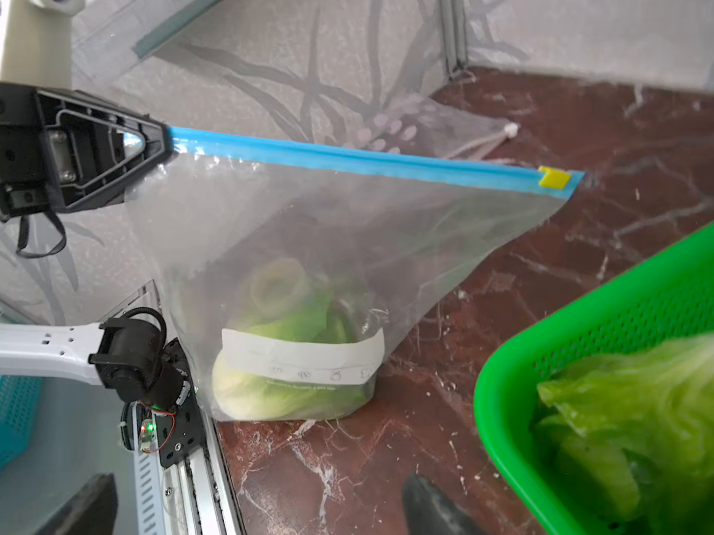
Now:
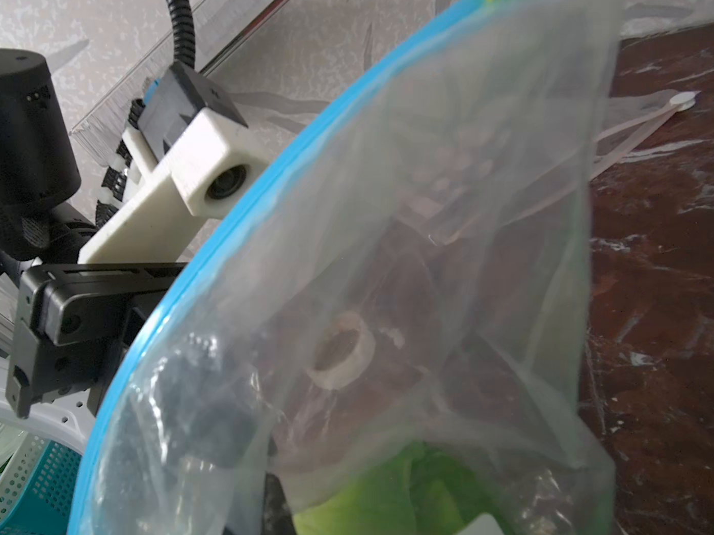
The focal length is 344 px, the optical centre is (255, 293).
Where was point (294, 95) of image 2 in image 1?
[249, 58]
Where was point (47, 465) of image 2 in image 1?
[2, 392]
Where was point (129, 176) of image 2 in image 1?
moved
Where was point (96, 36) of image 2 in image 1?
out of view
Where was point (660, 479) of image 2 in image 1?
[460, 356]
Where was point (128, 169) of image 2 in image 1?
moved
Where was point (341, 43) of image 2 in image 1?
[293, 17]
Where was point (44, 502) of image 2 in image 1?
[5, 424]
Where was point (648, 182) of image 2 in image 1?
hidden
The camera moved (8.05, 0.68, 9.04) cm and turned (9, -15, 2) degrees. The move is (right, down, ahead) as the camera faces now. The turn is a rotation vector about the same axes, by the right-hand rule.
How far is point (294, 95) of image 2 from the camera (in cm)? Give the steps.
In image 1: (249, 58)
Lens distortion: small, but non-square pixels can throw off triangulation
Depth by eye ≈ 56.0 cm
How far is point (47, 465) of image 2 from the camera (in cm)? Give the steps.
In image 1: (2, 392)
Lens distortion: small, but non-square pixels can throw off triangulation
Depth by eye ≈ 58.9 cm
